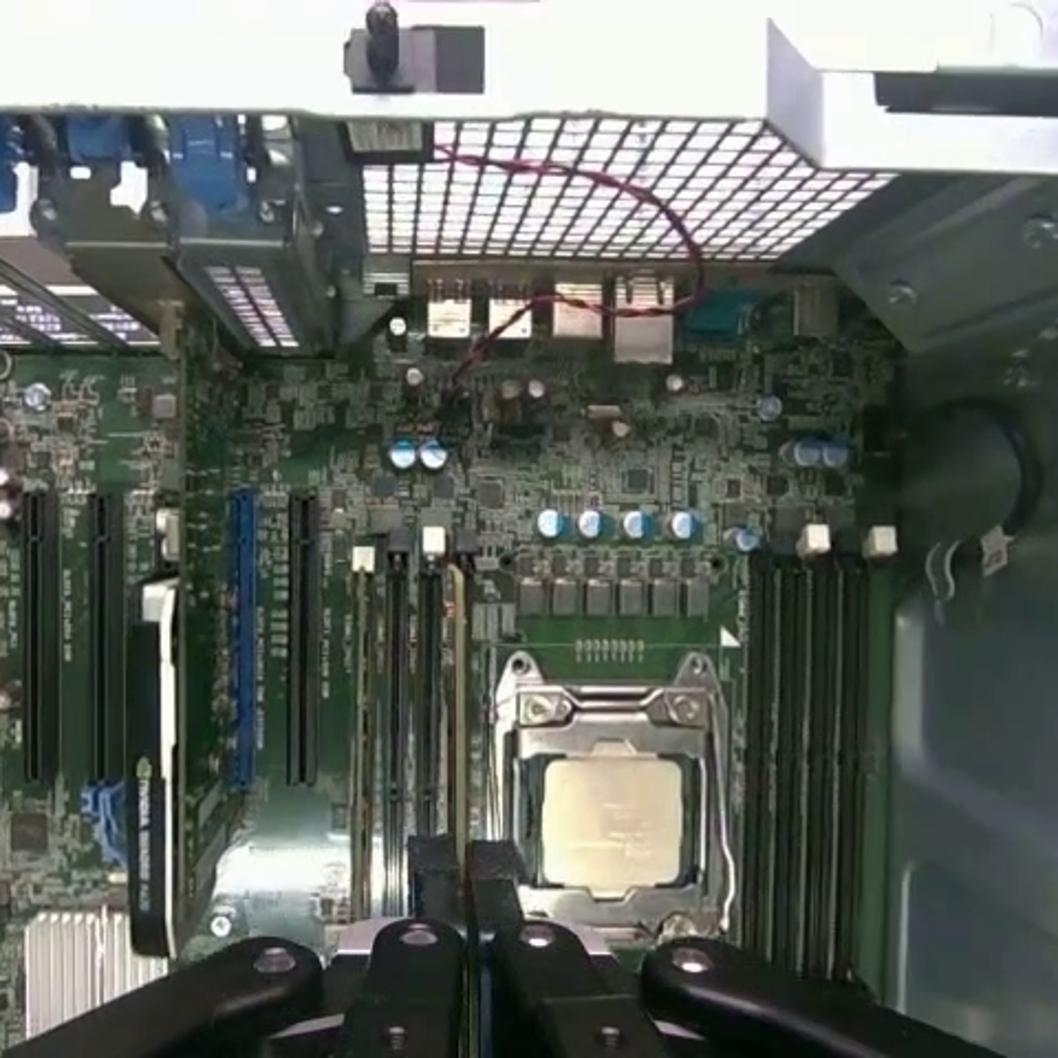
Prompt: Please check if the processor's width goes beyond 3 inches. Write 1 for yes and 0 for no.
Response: 0

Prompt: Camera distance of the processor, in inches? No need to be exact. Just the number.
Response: 11

